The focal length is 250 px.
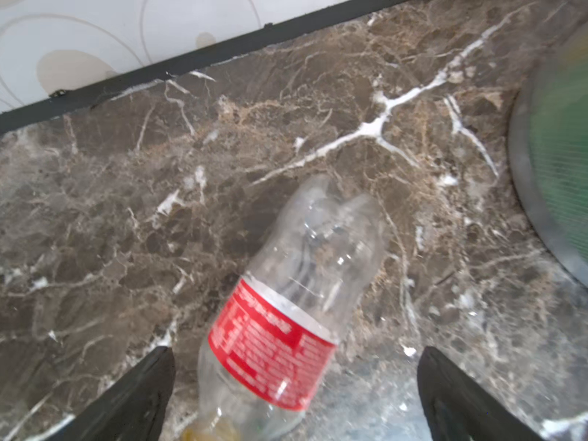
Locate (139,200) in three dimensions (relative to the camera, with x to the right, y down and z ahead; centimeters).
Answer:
(-11.2, -1.4, 17.9)

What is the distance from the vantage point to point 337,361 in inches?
6.26

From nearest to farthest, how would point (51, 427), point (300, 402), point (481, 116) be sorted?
point (300, 402)
point (51, 427)
point (481, 116)

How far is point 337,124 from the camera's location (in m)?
0.19

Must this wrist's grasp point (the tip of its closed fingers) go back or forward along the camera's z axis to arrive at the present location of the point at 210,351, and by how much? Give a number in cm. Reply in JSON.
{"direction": "forward", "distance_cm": 1.9}

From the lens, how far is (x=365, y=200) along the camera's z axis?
0.18m

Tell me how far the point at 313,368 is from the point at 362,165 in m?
0.13

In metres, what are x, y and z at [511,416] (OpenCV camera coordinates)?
(0.056, 0.047, 0.062)

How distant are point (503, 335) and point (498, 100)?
0.547 ft

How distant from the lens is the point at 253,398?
0.10m

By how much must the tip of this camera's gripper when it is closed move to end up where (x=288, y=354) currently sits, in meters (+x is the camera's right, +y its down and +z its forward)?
(-0.002, 0.002, 0.010)

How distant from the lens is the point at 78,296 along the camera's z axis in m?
0.17

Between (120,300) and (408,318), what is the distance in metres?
0.19

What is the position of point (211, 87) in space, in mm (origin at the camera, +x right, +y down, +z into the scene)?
(-66, -99, 197)

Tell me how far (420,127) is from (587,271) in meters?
0.14

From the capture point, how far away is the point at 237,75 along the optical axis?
0.20 meters

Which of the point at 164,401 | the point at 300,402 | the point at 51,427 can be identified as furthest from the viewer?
the point at 51,427

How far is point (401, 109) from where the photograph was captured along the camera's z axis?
0.19 metres

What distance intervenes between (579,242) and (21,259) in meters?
0.37

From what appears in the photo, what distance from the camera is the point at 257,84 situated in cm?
19.8

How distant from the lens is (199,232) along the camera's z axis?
17.5cm

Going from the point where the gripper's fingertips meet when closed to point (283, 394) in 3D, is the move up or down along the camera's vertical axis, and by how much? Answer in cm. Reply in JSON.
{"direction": "down", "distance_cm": 1.7}

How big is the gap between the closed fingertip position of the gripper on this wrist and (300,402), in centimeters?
2.8

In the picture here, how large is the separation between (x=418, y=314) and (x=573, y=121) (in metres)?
0.14

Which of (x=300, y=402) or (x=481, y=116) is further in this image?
(x=481, y=116)

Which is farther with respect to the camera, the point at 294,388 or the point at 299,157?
the point at 299,157

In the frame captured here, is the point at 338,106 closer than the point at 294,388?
No
